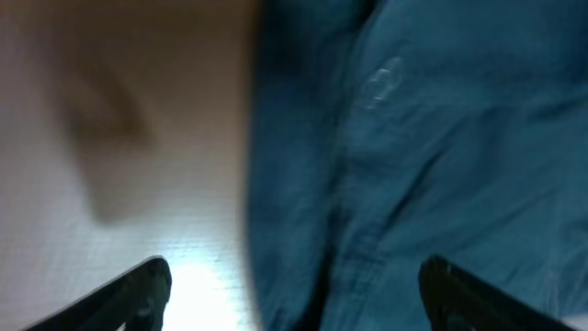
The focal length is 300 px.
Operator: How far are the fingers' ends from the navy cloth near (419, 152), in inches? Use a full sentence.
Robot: From the fingertips, the distance to the navy cloth near (419, 152) comes to 5.4 inches.
